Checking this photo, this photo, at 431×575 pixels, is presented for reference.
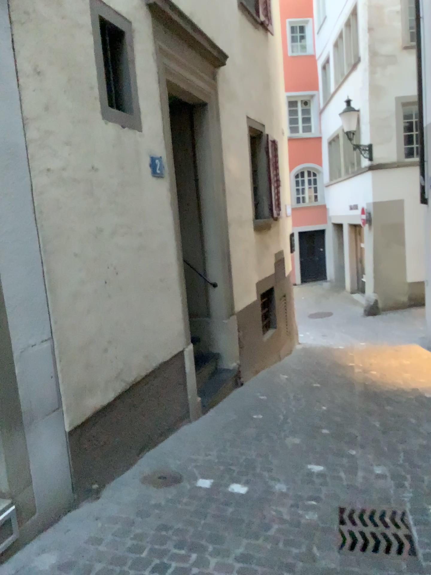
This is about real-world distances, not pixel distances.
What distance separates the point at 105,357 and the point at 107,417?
15.4 inches

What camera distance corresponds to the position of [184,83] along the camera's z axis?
4.51 m

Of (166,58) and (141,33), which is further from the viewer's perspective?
(166,58)

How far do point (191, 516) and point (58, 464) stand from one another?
78 cm

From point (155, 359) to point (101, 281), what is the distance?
0.91 metres

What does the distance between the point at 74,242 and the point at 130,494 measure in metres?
1.55

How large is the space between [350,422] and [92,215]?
286 centimetres

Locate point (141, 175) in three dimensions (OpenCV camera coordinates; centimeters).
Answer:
(-55, -79, 356)

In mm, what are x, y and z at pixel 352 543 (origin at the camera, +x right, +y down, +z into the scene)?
(692, 1315, 2385)

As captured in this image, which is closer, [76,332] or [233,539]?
[233,539]

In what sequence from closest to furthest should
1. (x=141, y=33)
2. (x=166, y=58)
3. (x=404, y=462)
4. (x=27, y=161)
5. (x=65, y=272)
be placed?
(x=27, y=161), (x=65, y=272), (x=404, y=462), (x=141, y=33), (x=166, y=58)

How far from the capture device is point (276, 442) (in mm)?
3754

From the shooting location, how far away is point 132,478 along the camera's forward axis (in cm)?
310

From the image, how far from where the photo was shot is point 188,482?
10.00ft

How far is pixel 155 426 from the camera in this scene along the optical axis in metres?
3.63

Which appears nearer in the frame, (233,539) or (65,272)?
(233,539)

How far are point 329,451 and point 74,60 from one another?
10.5 feet

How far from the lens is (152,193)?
3693 mm

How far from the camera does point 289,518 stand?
2.62 meters

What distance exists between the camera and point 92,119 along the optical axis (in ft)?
9.91

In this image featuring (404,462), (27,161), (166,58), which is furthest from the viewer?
(166,58)

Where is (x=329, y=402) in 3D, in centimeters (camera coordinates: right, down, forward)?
(117, 122, 482)

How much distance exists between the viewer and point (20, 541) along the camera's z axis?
2309 mm
